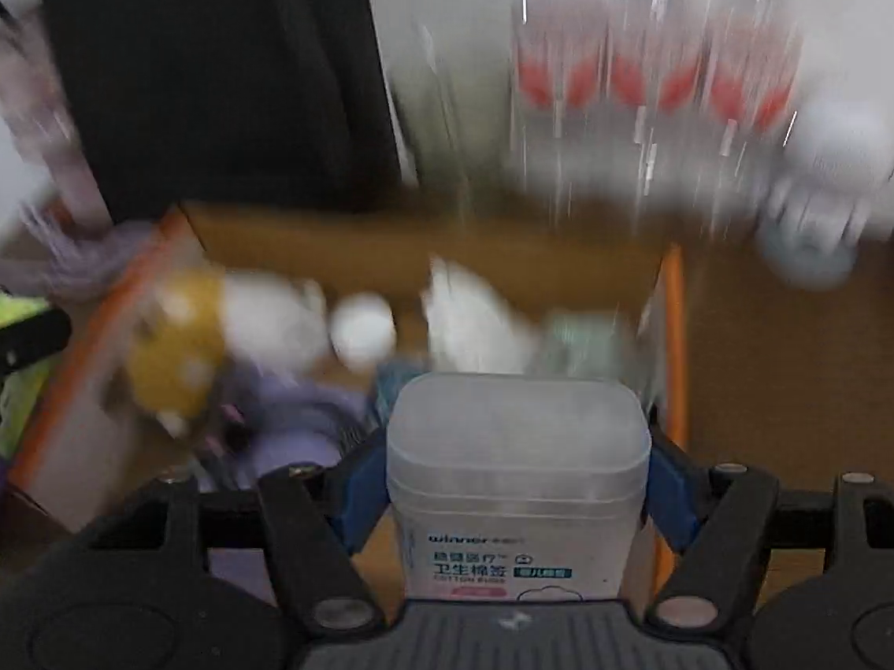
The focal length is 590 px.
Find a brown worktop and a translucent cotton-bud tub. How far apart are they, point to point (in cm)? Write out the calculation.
Brown worktop: pixel (831, 365), depth: about 34.6 cm
Translucent cotton-bud tub: pixel (517, 471), depth: about 10.6 cm
Gap in the image plane: about 20.7 cm
Depth gap = 34.6 - 10.6 = 24.0 cm
Straight-line distance = sqrt(gap in the image plane^2 + depth gap^2) = sqrt(20.7^2 + 24.0^2) = 31.7 cm
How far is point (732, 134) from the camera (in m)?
0.36
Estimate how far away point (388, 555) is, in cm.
27.7
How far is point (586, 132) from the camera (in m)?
0.39
